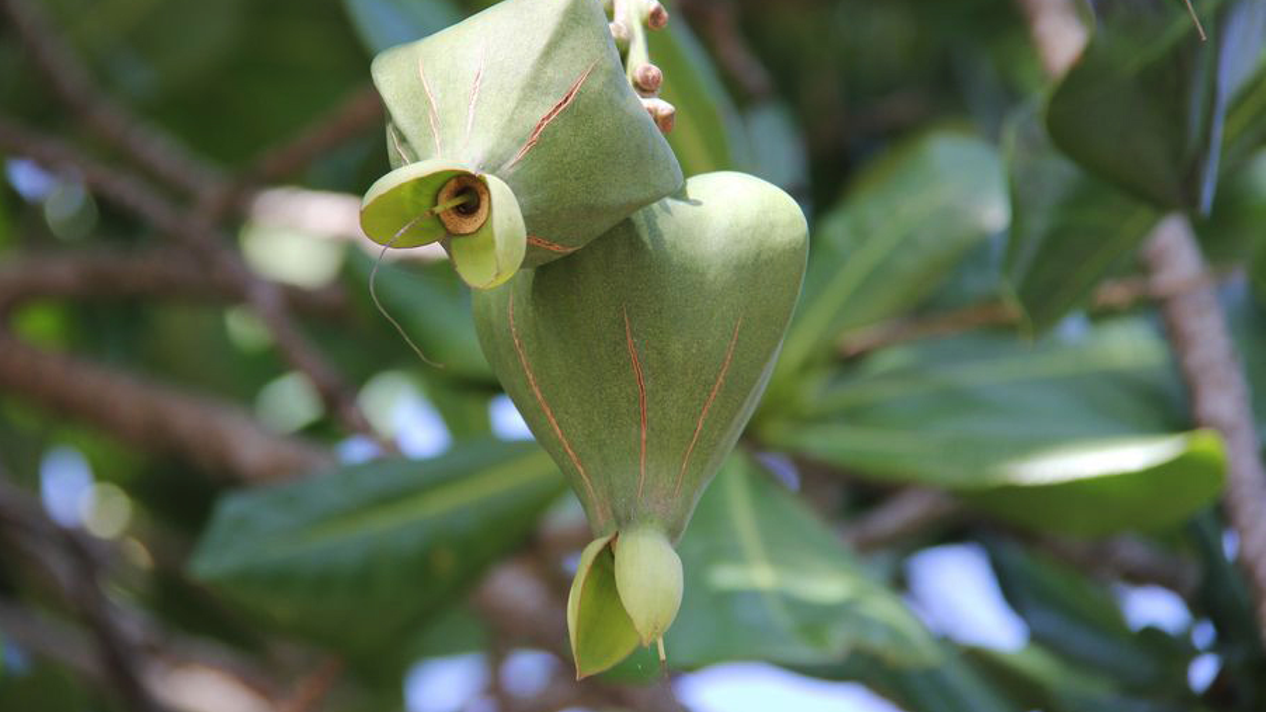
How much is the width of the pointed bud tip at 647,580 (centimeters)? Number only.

1.4

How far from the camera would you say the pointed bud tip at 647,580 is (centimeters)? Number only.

52.4

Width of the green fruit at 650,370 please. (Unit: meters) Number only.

0.065

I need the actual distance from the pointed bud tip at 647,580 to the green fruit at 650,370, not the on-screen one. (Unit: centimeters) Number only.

4.8

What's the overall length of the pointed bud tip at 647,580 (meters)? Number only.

0.024

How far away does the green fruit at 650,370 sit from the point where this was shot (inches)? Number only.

21.4

